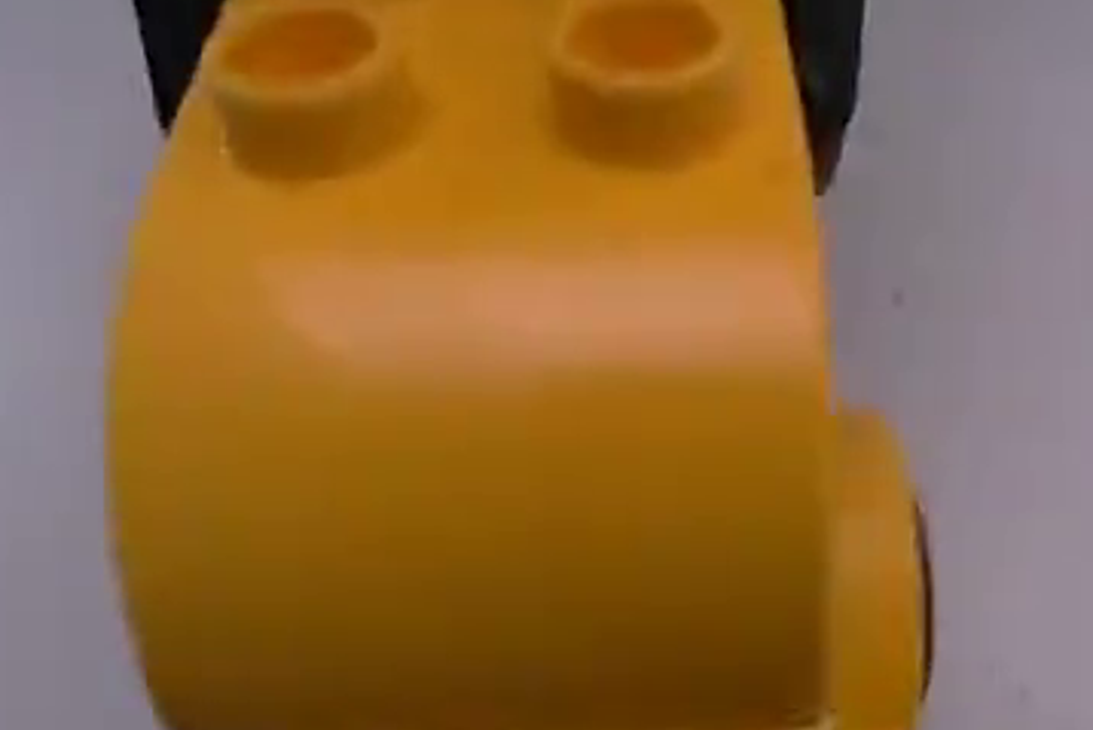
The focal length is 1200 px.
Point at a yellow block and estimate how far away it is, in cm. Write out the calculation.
Pixel: (474, 416)
Endpoints: (124, 303), (820, 285)
Span in the image = sqrt((820 - 124)^2 + (303 - 285)^2) = 696 px
True span: about 3.0 cm
Depth = focal length * true span / span in the image = 1200 * 3.0 / 696 = 5.2 cm
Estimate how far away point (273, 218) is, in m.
0.053
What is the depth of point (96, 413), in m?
0.152
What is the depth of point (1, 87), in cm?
20.4
